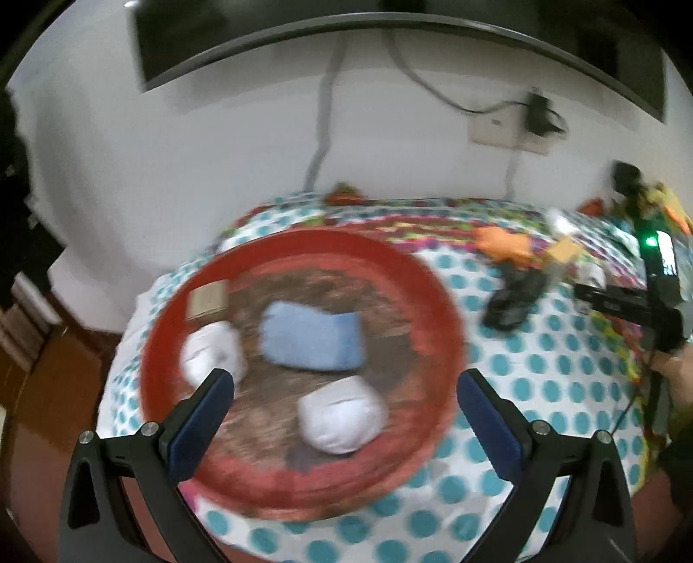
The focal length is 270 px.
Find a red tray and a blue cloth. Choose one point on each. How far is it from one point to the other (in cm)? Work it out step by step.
Red tray: at (342, 485), depth ≈ 16.3 cm
Blue cloth: at (302, 337), depth ≈ 23.0 cm
Offset in the image plane ≈ 11.3 cm
Depth offset = 23.0 - 16.3 = 6.7 cm
Total distance = sqrt(offset in the image plane^2 + depth offset^2) = sqrt(11.3^2 + 6.7^2) = 13.1 cm
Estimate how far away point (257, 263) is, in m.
0.353
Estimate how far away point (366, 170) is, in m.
0.428
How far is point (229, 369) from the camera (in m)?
0.212
